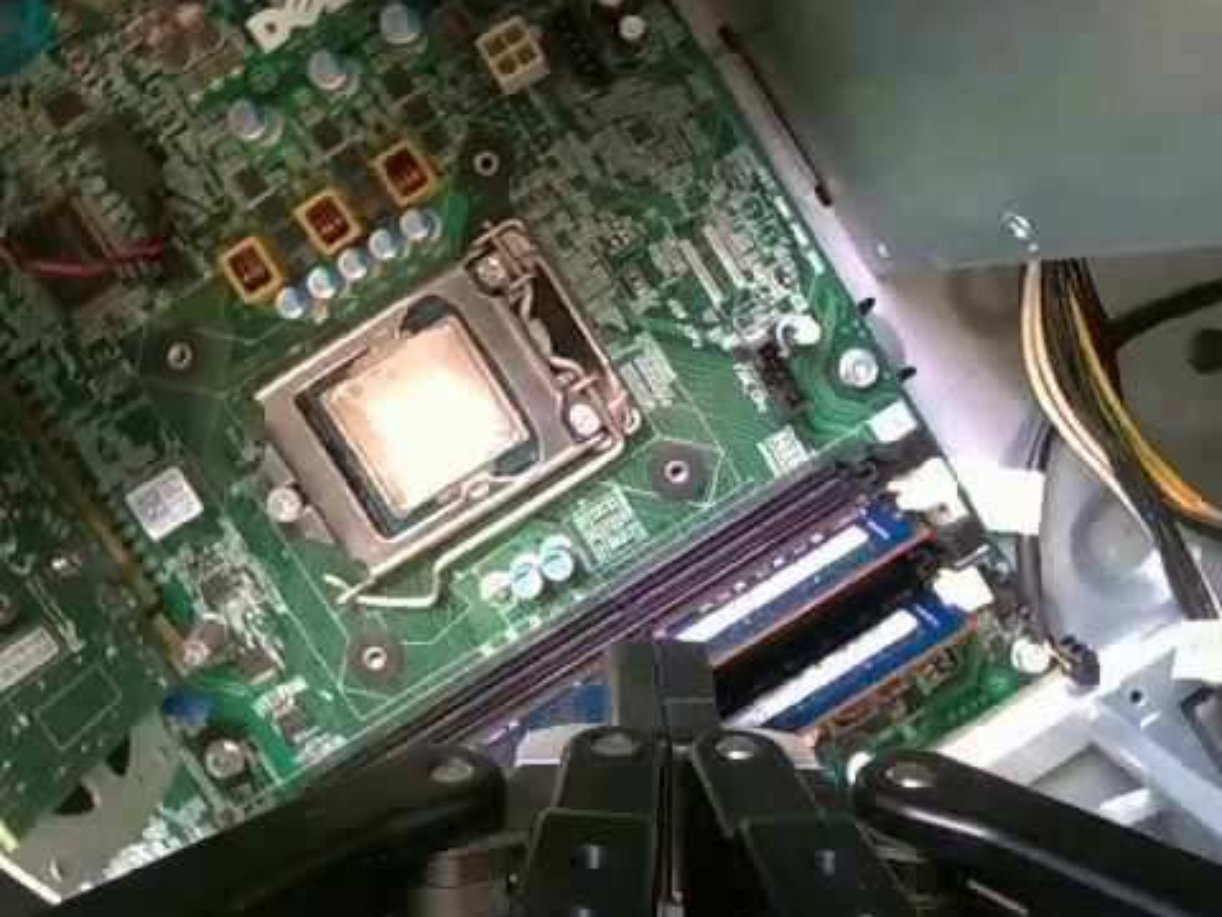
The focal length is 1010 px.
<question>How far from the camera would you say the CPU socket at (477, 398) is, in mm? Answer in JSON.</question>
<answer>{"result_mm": 204}</answer>
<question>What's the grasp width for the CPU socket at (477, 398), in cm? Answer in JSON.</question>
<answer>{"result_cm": 6.8}</answer>
